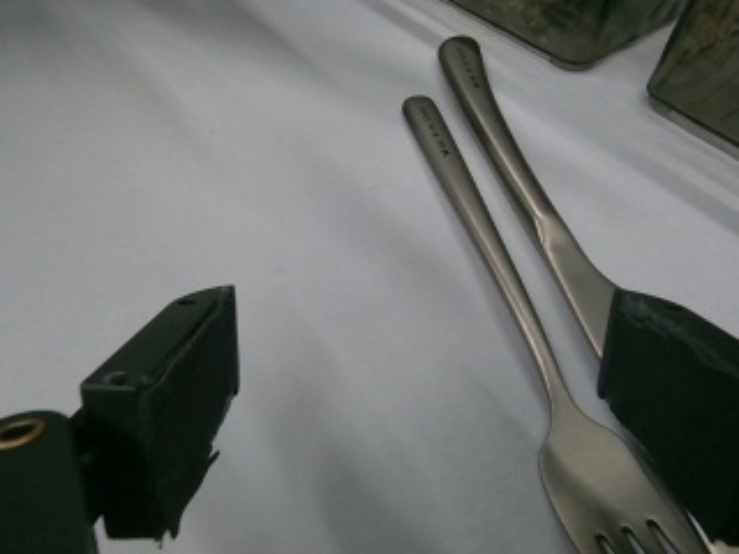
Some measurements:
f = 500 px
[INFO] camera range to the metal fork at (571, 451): 11 cm
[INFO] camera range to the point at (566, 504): 11 cm
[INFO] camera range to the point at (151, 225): 17 cm
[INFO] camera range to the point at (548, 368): 13 cm
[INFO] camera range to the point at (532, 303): 14 cm
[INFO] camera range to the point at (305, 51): 22 cm
